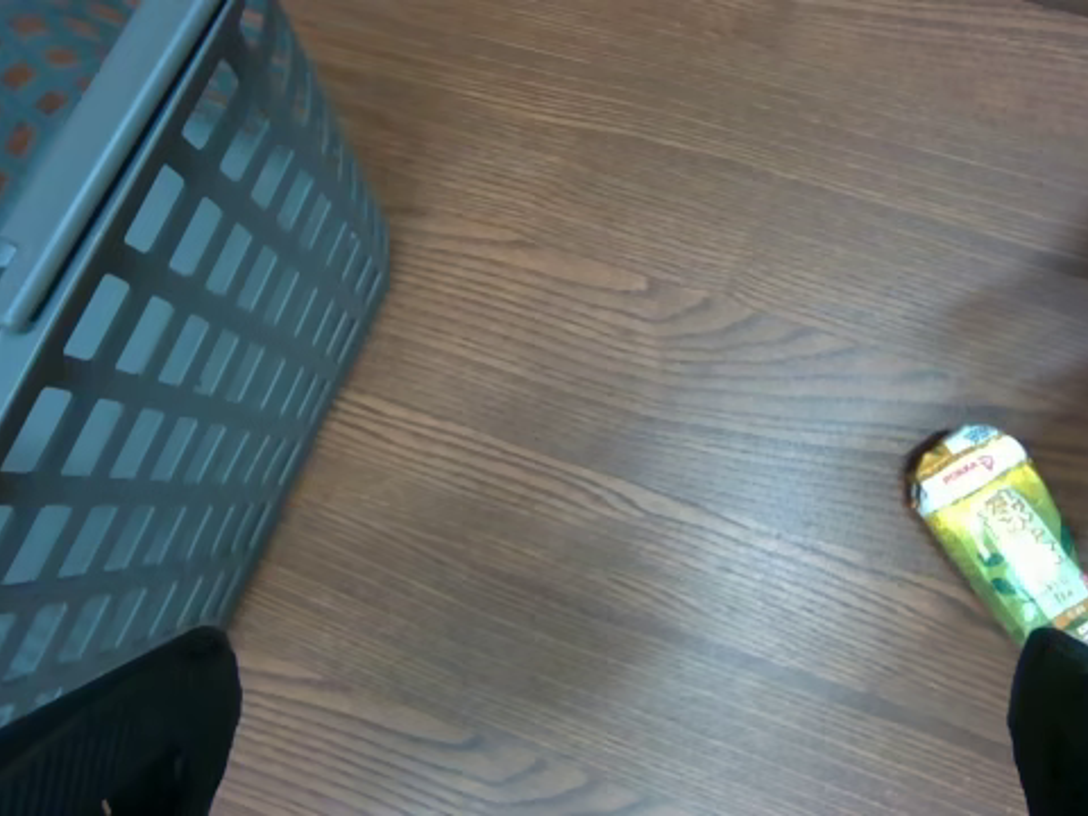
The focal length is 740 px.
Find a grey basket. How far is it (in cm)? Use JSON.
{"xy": [125, 168], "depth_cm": 19.1}
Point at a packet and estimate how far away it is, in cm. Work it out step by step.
Location: (982, 502)
Edge pixels: (976, 593), (1063, 528)
Size in the image = sqrt((1063 - 976)^2 + (593 - 528)^2) = 109 px
Actual size: about 5.5 cm
Depth = focal length * actual size / size in the image = 740 * 5.5 / 109 = 37.3 cm
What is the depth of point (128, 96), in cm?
18.1
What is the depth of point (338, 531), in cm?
43.8
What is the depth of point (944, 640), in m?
0.41
